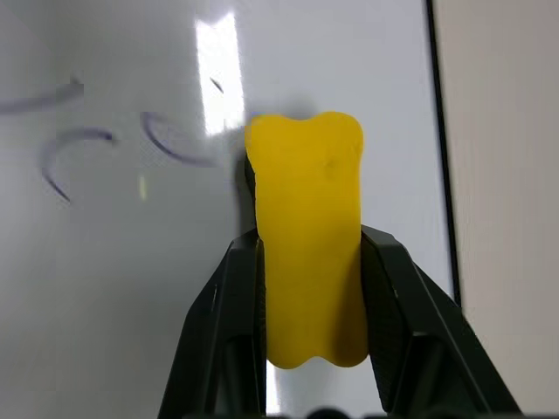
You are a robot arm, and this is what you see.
Let me know the length of the eraser at (x=306, y=236).

approximately 6.1 centimeters

